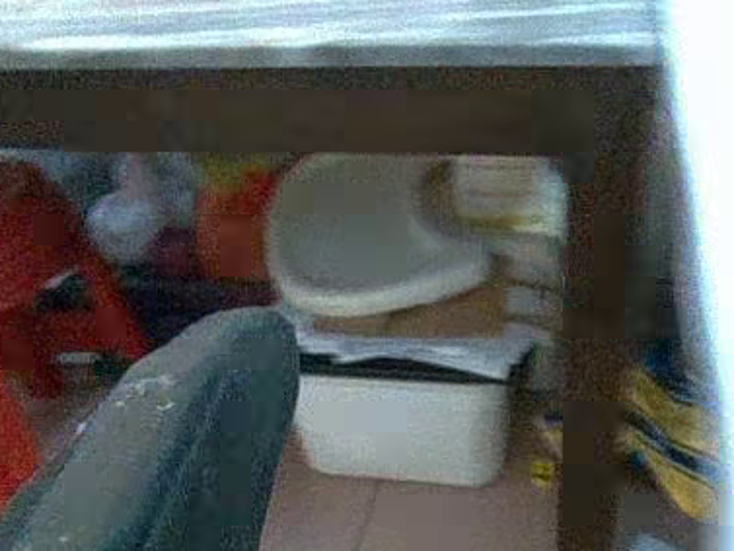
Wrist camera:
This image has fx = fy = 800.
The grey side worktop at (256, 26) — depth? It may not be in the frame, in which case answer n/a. 59.9 cm.
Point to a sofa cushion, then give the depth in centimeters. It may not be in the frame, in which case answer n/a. n/a
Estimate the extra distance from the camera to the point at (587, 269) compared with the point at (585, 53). 11.2 cm.
